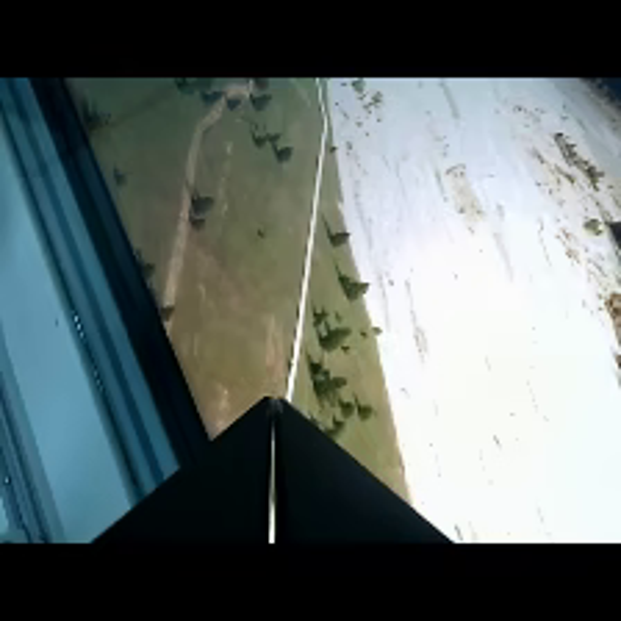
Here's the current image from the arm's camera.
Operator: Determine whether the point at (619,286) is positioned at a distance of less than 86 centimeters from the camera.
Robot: Yes.
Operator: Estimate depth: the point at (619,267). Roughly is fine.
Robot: It's about 42 centimeters away.
